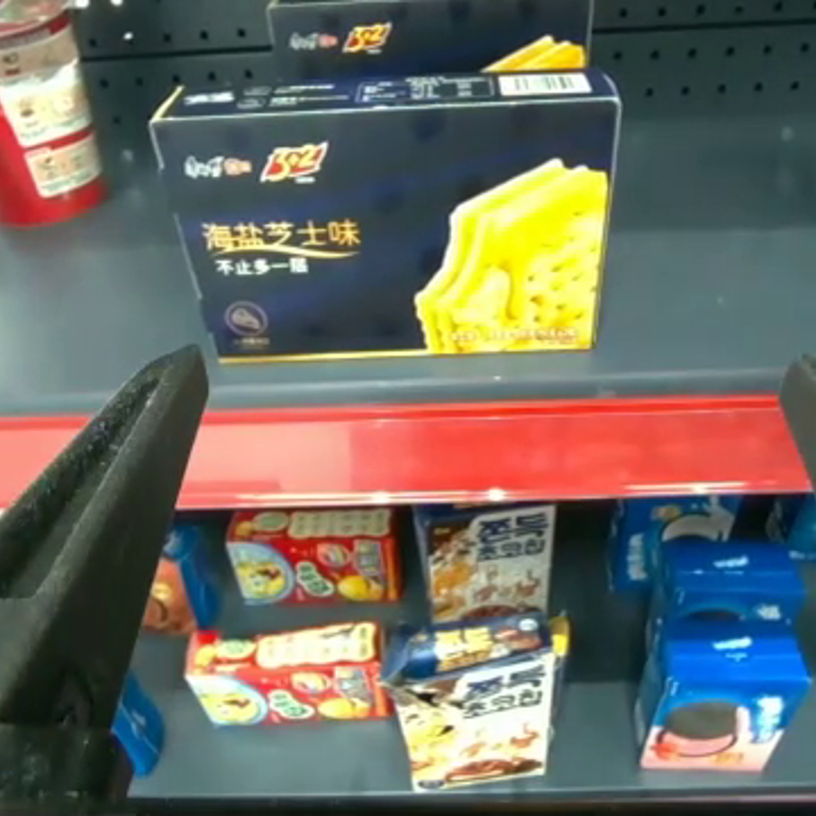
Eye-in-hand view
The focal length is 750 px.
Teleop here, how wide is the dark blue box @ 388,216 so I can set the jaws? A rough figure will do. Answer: 104mm
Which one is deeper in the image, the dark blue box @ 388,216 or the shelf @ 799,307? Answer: The shelf
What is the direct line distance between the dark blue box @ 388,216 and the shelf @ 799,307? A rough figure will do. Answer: 189mm
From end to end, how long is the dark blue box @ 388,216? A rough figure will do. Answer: 157mm
